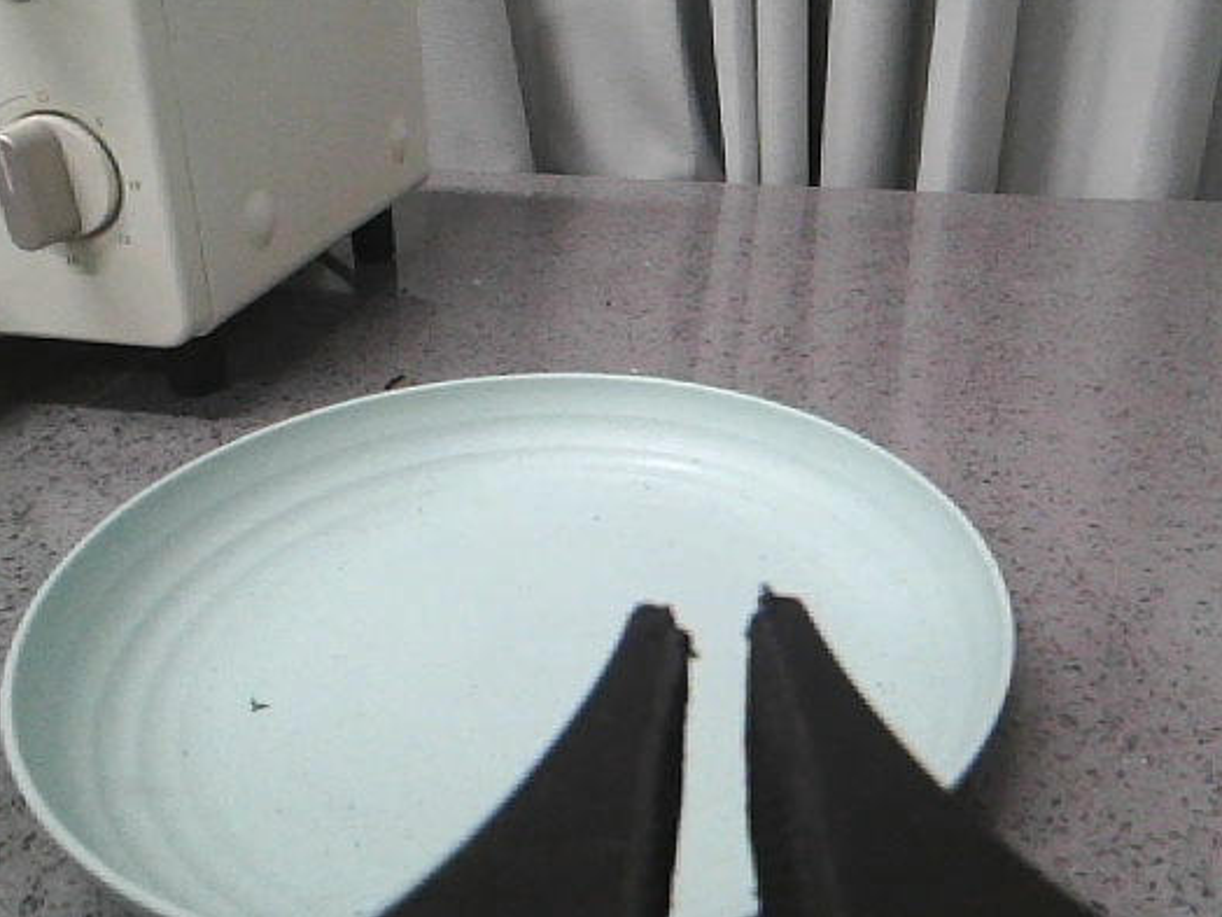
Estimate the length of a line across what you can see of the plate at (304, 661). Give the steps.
Physical size ≈ 18.7 cm
Edges: (8, 666), (1010, 666)
Size in pixels = 1010 - 8 = 1002 px
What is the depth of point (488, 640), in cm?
26.1
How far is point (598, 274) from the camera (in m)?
0.504
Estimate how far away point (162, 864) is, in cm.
19.6
